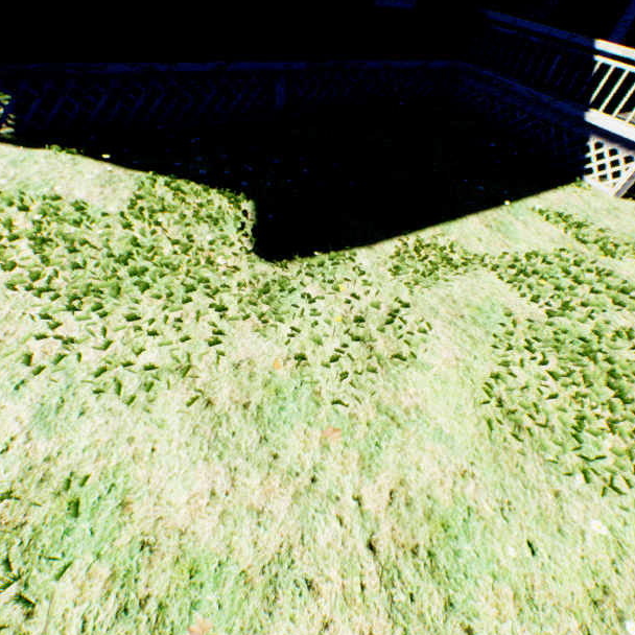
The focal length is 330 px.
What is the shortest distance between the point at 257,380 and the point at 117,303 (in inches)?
61.7

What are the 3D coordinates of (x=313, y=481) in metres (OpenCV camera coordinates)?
(-0.03, 1.16, 2.37)

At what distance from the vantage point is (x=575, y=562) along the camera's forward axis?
2266 millimetres

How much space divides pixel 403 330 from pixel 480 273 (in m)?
1.72

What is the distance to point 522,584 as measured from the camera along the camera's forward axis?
7.07ft

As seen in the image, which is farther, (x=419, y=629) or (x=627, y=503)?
(x=627, y=503)

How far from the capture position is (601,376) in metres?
3.18

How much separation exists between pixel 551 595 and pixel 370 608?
1.18 metres

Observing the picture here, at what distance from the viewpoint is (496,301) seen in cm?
395

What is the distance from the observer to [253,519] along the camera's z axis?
2180 mm

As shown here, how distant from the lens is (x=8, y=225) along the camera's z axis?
353 centimetres

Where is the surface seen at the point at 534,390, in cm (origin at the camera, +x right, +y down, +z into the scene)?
(198, 66, 307)

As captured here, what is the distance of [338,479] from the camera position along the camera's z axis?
7.86 feet

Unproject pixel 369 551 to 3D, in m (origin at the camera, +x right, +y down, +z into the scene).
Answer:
(0.33, 1.49, 2.14)

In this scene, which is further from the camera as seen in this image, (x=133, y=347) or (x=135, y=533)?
(x=133, y=347)

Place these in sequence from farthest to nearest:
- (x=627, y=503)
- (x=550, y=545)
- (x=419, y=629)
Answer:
(x=627, y=503) → (x=550, y=545) → (x=419, y=629)

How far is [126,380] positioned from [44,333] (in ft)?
2.95

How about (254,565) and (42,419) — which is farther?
(42,419)

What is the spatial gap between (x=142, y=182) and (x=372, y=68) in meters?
5.98

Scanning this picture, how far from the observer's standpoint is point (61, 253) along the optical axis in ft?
11.3

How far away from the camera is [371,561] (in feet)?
6.93

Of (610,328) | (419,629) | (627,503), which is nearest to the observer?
(419,629)

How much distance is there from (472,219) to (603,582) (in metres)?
4.67
